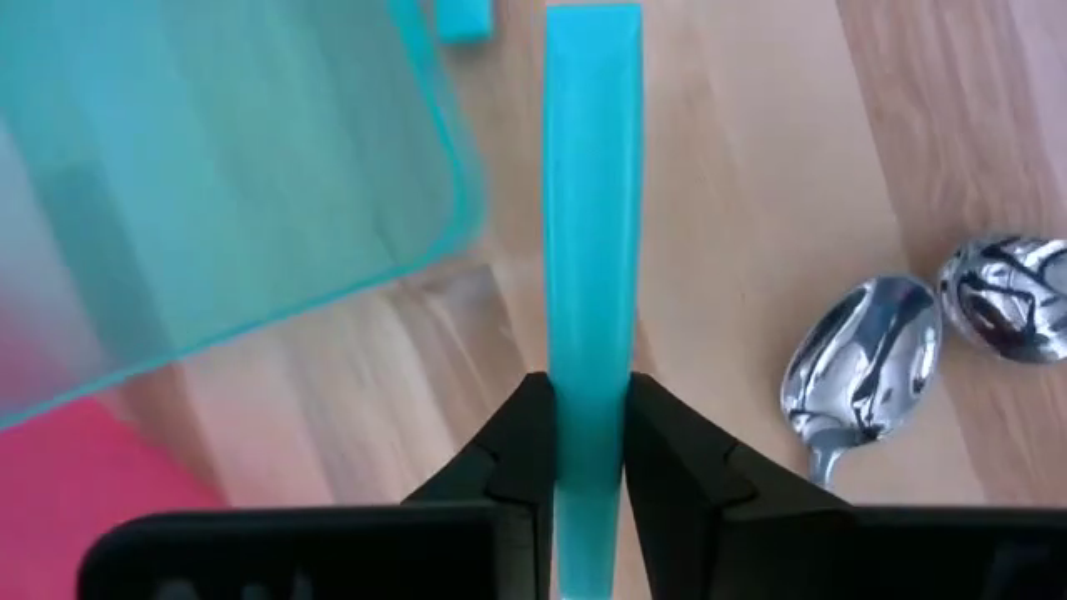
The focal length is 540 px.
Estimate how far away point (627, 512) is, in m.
0.192
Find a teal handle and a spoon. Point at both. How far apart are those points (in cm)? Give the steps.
Teal handle: at (594, 32), depth ~ 9.2 cm
Spoon: at (864, 359), depth ~ 16.0 cm
Gap across the image ~ 10.8 cm
Depth gap = 16.0 - 9.2 = 6.8 cm
Straight-line distance = sqrt(gap across the image**2 + depth gap**2) = sqrt(10.8**2 + 6.8**2) = 12.8 cm
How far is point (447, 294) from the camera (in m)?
0.192
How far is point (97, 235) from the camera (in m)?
0.206
